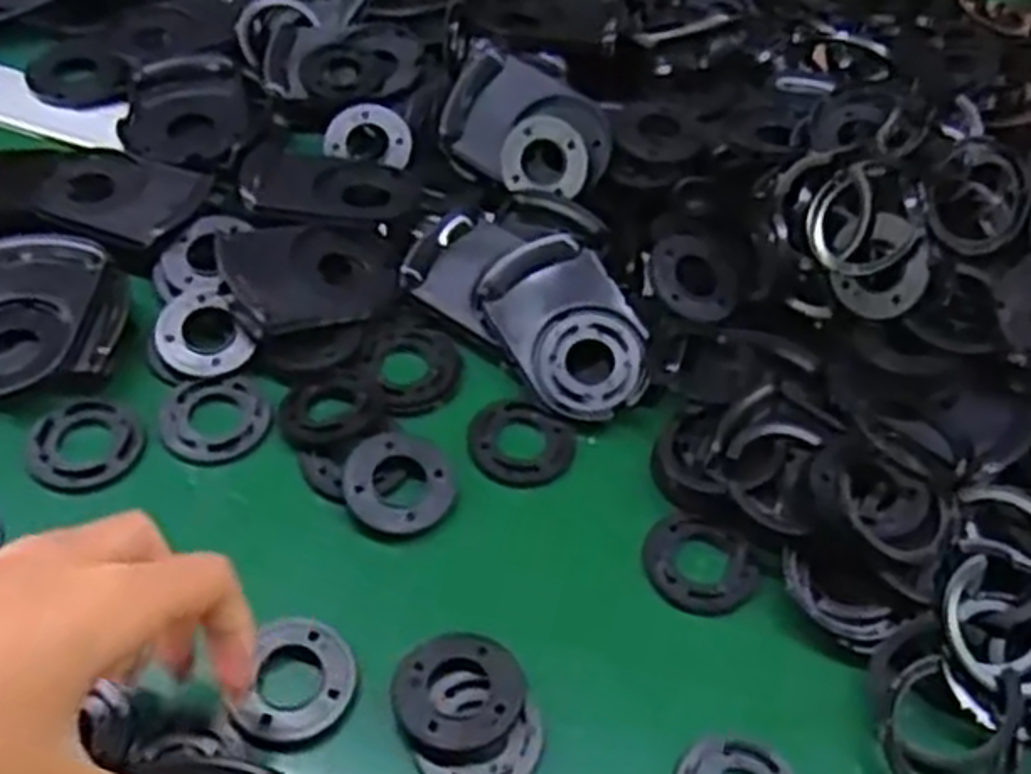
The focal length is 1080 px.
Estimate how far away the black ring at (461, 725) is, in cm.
37.1
